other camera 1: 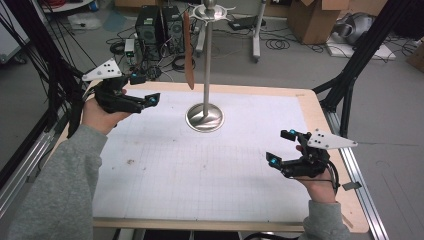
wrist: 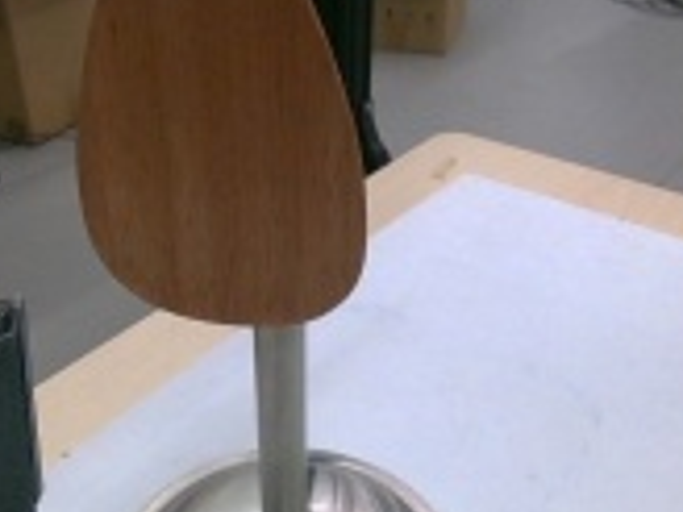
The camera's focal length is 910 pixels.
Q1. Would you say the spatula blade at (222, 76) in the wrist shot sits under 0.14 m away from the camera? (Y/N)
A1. N

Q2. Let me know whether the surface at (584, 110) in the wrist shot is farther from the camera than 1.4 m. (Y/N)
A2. Y

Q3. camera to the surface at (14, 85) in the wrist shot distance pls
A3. 2.21 m

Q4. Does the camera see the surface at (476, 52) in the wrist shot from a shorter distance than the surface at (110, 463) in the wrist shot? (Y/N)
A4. N

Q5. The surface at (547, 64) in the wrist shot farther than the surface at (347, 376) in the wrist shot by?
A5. 2.33 m

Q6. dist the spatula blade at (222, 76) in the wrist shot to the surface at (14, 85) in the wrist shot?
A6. 2.19 m

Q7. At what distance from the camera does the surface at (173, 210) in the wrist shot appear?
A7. 0.21 m

